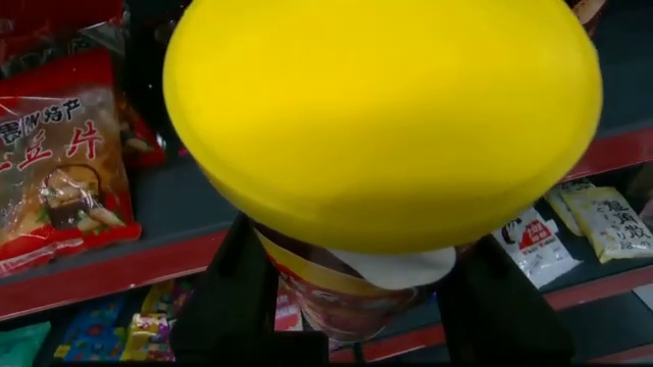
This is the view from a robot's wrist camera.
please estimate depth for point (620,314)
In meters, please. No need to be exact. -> 1.00 meters
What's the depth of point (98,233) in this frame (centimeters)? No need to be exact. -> 36 centimeters
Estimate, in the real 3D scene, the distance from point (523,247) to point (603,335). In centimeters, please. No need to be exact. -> 58 centimeters
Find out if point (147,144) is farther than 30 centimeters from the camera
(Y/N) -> Y
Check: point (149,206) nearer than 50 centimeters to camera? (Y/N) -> Y
